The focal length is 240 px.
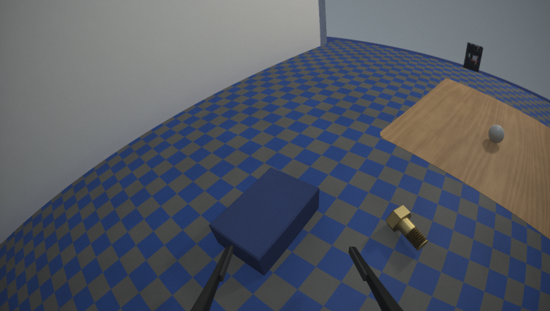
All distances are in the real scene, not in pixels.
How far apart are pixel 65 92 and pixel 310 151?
1.215 ft

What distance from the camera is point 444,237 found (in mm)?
155

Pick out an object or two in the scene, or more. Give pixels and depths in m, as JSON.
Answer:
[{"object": "bolt", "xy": [406, 227], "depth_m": 0.156}, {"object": "block", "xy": [266, 218], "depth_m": 0.164}, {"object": "ball", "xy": [496, 133], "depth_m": 0.219}]

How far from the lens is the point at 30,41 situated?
0.607 ft

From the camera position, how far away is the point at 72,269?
15.7cm

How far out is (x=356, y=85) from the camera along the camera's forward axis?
38.7 cm

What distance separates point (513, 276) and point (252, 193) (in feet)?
0.766

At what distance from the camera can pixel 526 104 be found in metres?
0.307

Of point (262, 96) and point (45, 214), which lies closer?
point (45, 214)

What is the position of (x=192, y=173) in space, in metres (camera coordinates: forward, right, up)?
(0.252, -0.089, -0.019)

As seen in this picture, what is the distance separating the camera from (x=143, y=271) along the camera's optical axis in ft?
0.529

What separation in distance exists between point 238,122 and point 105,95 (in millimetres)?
233

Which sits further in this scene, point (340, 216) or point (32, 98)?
point (32, 98)

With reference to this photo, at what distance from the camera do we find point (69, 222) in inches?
8.03

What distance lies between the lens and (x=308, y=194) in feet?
0.581

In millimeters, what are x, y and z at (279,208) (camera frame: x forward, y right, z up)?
(170, 3, -38)

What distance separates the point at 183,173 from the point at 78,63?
0.253 meters

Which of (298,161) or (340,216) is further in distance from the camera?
(298,161)
